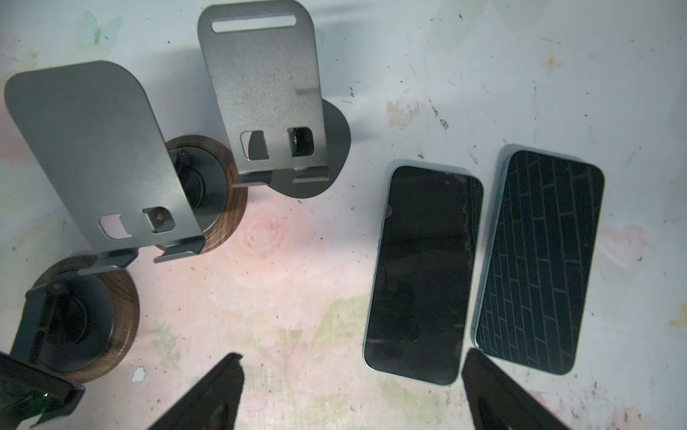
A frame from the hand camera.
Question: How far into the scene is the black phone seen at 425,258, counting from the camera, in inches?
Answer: 7.2 in

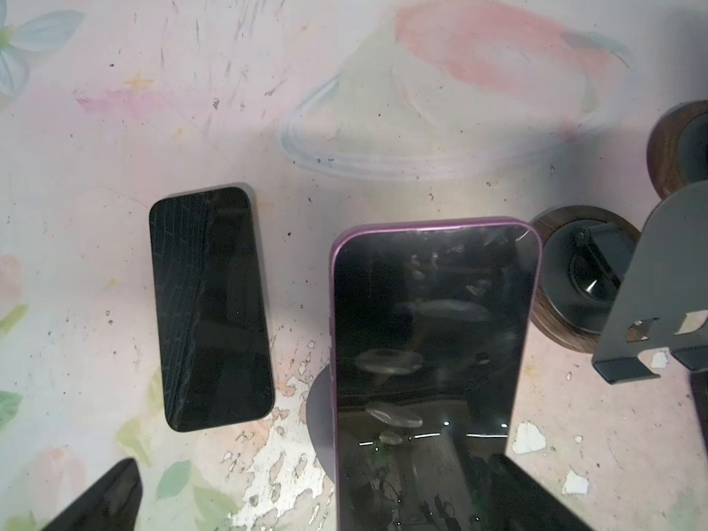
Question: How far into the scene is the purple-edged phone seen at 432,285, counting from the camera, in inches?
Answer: 4.6 in

